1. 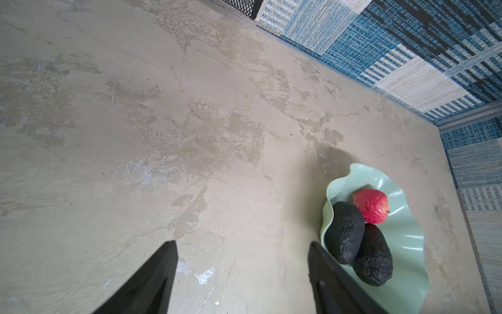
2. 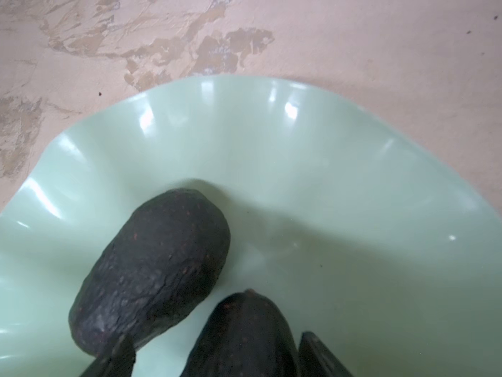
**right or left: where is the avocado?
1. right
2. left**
2

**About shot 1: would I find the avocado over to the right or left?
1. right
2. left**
1

